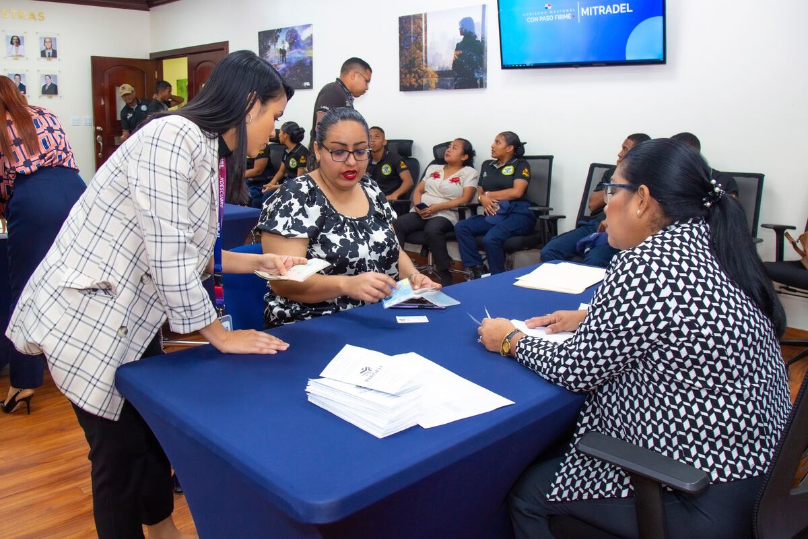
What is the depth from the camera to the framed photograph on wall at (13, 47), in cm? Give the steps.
Edges: (15, 34), (15, 58)
Actual span across the view ≈ 32.4 cm
Span in pixels = 58 - 34 = 24 px
Focal length ≈ 650 px
Distance = focal length × actual span / span in pixels = 650 × 32.4 / 24 = 877.5 cm
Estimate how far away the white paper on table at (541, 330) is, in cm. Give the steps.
Edges: (509, 321), (572, 335)
Actual span across the view ≈ 16.8 cm
Span in pixels = √((572 - 509)² + (335 - 321)²) = 65 px
Distance = focal length × actual span / span in pixels = 650 × 16.8 / 65 = 168.0 cm
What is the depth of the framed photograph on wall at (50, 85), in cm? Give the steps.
Edges: (49, 73), (49, 96)
Actual span across the view ≈ 30.9 cm
Span in pixels = 96 - 73 = 23 px
Distance = focal length × actual span / span in pixels = 650 × 30.9 / 23 = 873.3 cm
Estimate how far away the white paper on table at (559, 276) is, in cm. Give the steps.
Edges: (513, 284), (605, 269)
Actual span across the view ≈ 32.8 cm
Span in pixels = √((605 - 513)² + (284 - 269)²) = 93 px
Distance = focal length × actual span / span in pixels = 650 × 32.8 / 93 = 229.2 cm
